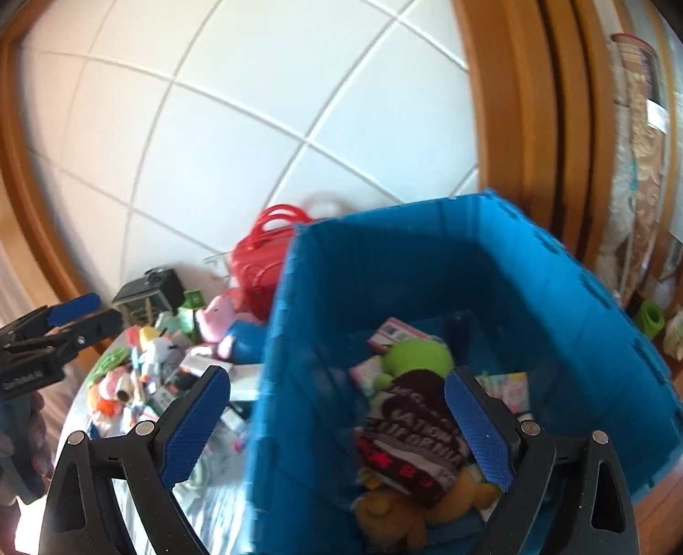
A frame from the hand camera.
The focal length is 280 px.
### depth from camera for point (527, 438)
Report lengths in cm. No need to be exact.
6 centimeters

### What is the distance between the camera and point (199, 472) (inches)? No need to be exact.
17 inches

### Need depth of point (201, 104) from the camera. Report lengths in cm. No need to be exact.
57 centimeters

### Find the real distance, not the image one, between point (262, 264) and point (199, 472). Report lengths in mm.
505 millimeters

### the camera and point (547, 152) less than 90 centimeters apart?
Yes

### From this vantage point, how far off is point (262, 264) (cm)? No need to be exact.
66 centimeters

